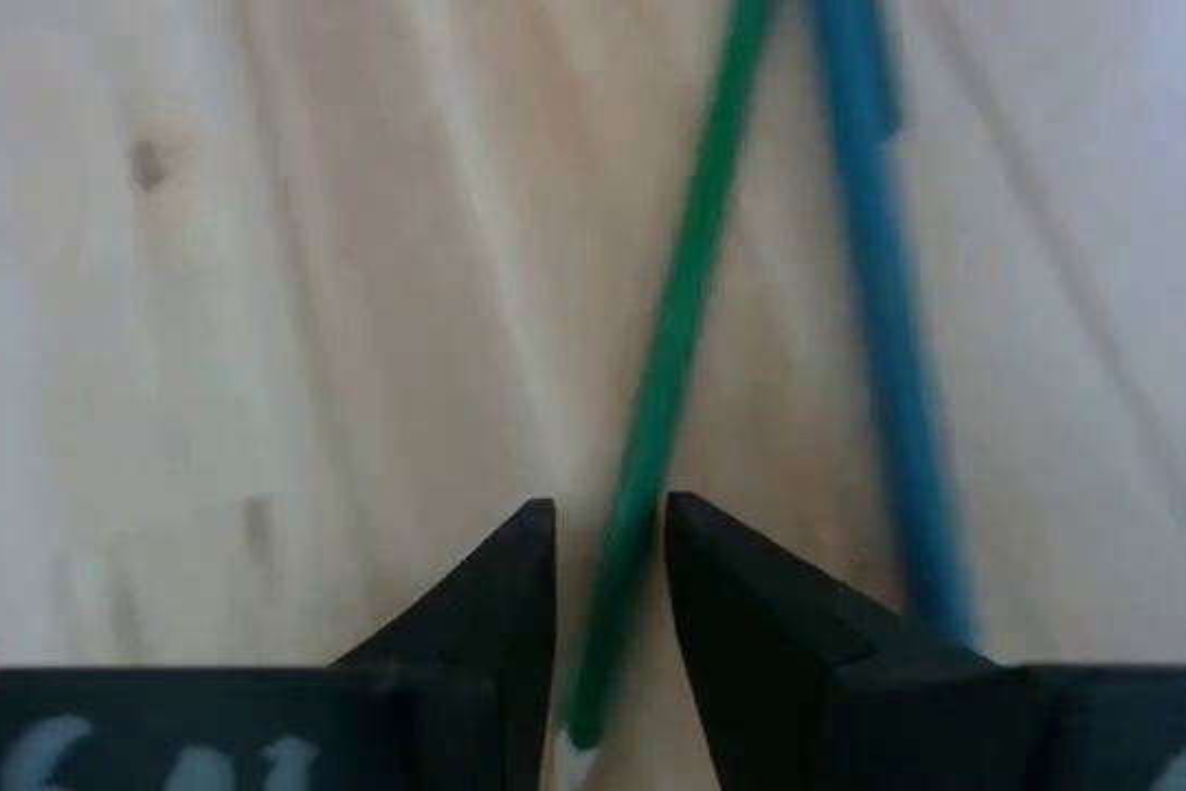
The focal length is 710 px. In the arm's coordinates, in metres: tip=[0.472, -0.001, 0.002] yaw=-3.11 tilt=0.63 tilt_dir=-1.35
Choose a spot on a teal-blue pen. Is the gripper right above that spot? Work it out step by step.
Teal-blue pen: pixel (886, 286)
Spot straight below the gripper: (606, 526)
Error right in the picture ~ 0.046 m
Error up in the picture ~ 0.037 m
Picture right, in the arm's axes = (cos(yaw), sin(yaw)) = (cos(-3.11), sin(-3.11)) = (-1.000, -0.032)
Picture up, in the arm's axes = (-sin(yaw), cos(yaw)) = (0.032, -1.000)
Move = error right * picture right + error up * picture up = 0.046 * (-1.000, -0.032) + 0.037 * (0.032, -1.000) = (-0.045, -0.038) m
New position = tip + move = (0.472, -0.001) + (-0.045, -0.038) = (0.427, -0.039) m
Length of the move = sqrt((-0.045)**2 + (-0.038)**2) = 0.059 m
Lined up (within 0.02 m)? 0.059 >= 0.02, so no
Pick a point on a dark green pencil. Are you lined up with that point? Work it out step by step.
Dark green pencil: pixel (677, 376)
Spot straight below the gripper: (606, 526)
Error right in the picture ~ 0.013 m
Error up in the picture ~ 0.024 m
Picture right, in the arm's axes = (cos(yaw), sin(yaw)) = (cos(-3.11), sin(-3.11)) = (-1.000, -0.032)
Picture up, in the arm's axes = (-sin(yaw), cos(yaw)) = (0.032, -1.000)
Move = error right * picture right + error up * picture up = 0.013 * (-1.000, -0.032) + 0.024 * (0.032, -1.000) = (-0.012, -0.024) m
New position = tip + move = (0.472, -0.001) + (-0.012, -0.024) = (0.460, -0.025) m
Length of the move = sqrt((-0.012)**2 + (-0.024)**2) = 0.027 m
Lined up (within 0.02 m)? 0.027 >= 0.02, so no
